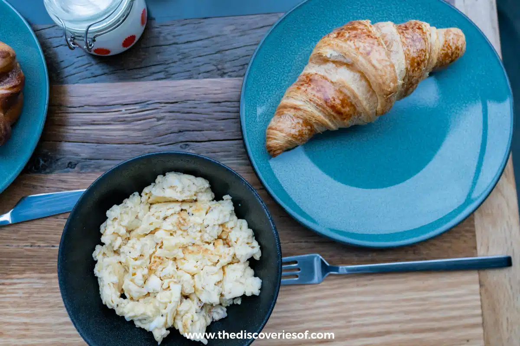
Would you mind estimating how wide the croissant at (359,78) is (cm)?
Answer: Approx. 7.2 cm.
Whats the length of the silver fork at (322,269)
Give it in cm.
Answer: Approx. 17.9 cm.
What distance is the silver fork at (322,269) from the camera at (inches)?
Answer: Approx. 18.4 in.
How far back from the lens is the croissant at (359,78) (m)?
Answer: Approx. 0.450 m.
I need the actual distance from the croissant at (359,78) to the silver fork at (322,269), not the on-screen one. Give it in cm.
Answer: Approx. 15.0 cm.
